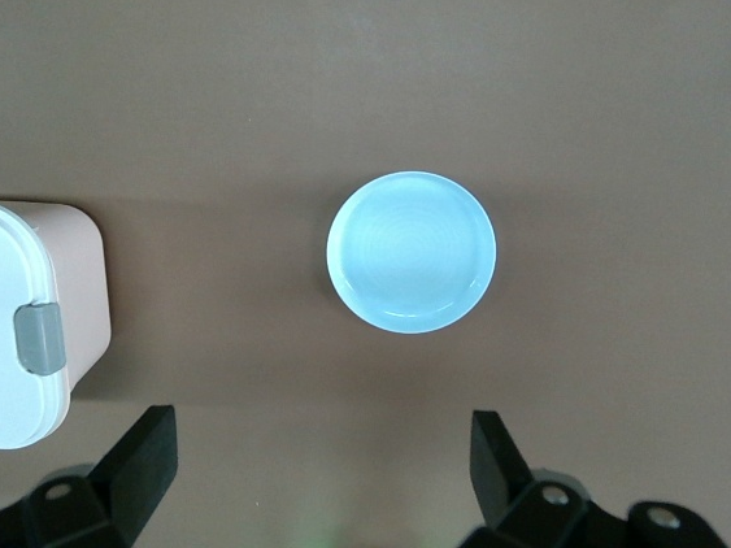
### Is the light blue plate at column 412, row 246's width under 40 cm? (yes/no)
Yes

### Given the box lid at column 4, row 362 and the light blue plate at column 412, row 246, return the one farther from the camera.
The light blue plate

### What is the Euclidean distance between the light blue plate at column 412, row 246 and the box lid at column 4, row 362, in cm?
40.6 cm

